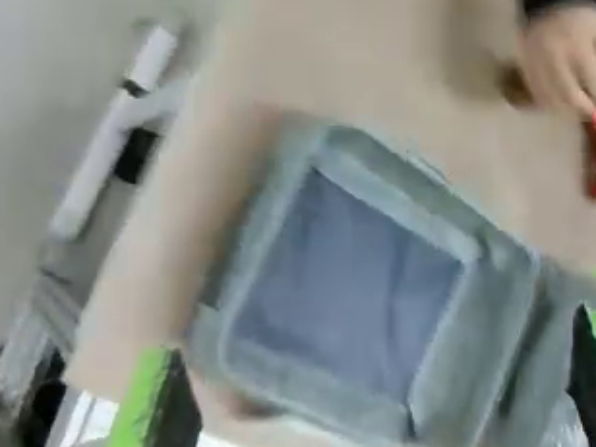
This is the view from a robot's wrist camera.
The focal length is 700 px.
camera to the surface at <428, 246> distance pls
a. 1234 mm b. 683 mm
b.

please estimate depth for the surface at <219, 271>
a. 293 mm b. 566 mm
b.

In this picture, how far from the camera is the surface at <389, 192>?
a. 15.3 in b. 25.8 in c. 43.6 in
b.

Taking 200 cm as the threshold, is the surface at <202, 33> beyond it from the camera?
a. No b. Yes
a.

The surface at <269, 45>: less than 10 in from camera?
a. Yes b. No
b.

